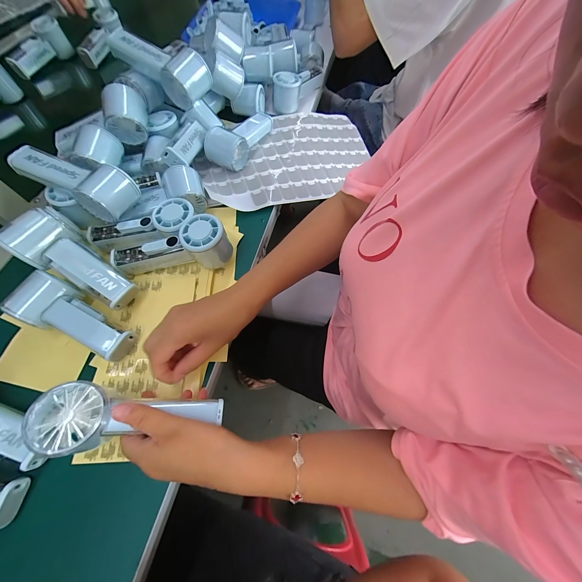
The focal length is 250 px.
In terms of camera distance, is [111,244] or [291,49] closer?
[111,244]

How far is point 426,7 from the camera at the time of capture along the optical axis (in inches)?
16.75

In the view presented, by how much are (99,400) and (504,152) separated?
0.370 metres

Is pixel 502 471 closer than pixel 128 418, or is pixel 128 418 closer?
pixel 502 471

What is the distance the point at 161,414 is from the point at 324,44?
900 millimetres

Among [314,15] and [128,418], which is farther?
[314,15]

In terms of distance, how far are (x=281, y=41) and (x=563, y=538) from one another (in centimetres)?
79.1

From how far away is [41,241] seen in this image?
0.956 feet

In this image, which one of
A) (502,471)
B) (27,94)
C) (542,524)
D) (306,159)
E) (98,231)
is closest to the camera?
(542,524)

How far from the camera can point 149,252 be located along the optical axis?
1.085 feet

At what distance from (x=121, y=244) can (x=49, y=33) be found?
0.694 m

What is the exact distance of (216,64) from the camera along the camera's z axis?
0.425 meters

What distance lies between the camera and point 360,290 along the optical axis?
251mm

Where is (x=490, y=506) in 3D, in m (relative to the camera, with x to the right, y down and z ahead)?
(0.140, 0.152, 0.174)

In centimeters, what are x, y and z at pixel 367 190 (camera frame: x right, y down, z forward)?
(9.1, -12.0, 29.6)

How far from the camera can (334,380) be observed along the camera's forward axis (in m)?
0.463

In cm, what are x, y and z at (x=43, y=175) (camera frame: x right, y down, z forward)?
(-33.0, -15.4, 32.9)

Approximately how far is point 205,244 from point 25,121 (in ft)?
2.195

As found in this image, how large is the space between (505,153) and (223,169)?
40.7 cm

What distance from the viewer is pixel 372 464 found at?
0.804 ft

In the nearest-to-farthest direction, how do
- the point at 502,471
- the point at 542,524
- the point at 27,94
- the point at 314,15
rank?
the point at 542,524 → the point at 502,471 → the point at 27,94 → the point at 314,15

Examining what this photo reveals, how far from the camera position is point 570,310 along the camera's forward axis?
0.139 meters

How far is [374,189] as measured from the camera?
28.9 centimetres
